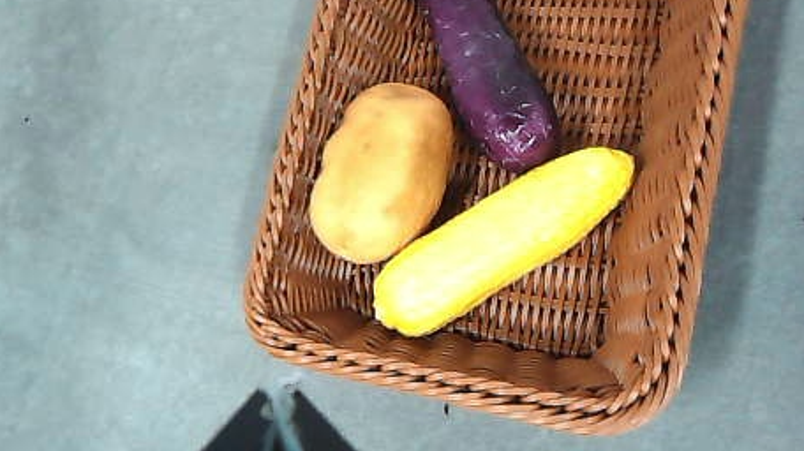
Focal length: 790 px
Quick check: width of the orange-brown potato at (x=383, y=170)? About 60 mm
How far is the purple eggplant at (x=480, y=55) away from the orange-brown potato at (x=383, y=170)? About 77 mm
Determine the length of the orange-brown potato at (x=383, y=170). About 89 mm
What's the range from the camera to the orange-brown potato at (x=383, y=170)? About 363 mm
